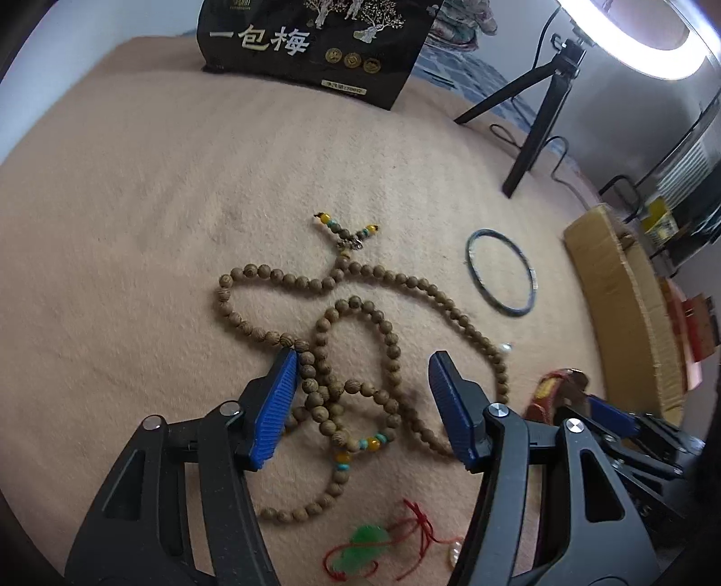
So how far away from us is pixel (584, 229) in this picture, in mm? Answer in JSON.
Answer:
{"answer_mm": 216}
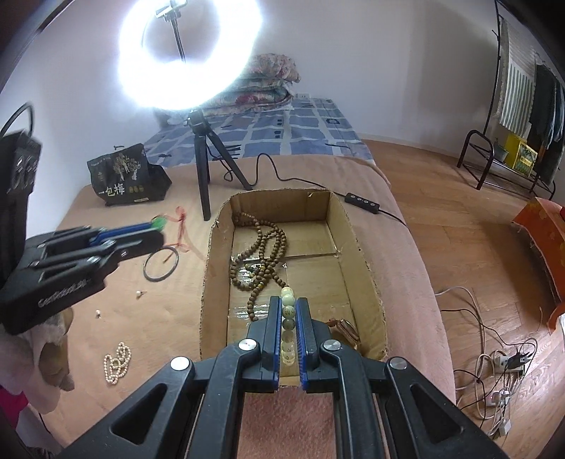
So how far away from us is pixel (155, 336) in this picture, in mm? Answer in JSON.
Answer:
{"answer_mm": 236}
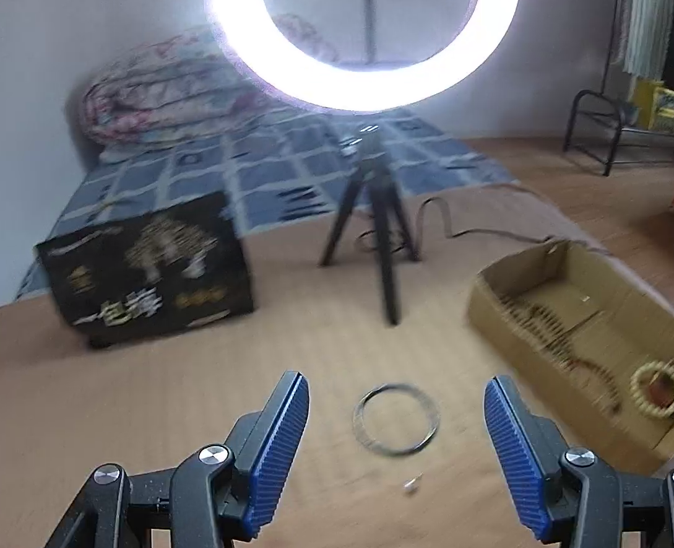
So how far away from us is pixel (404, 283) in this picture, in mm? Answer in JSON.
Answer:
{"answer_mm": 456}
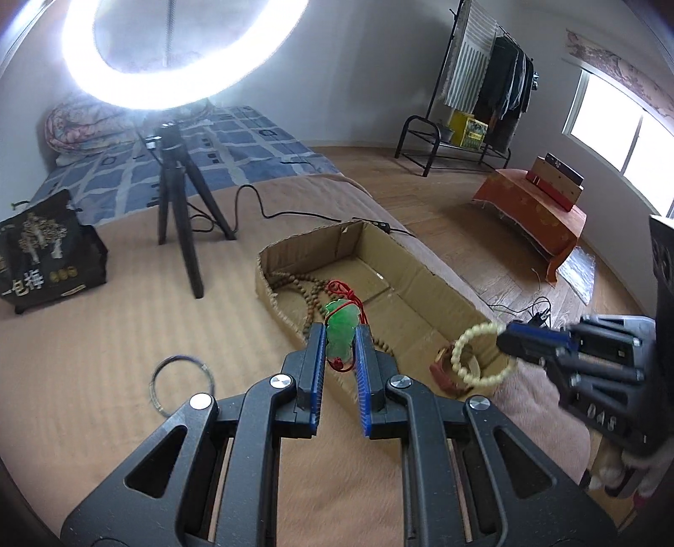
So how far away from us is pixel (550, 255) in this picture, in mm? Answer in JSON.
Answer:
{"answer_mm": 1138}
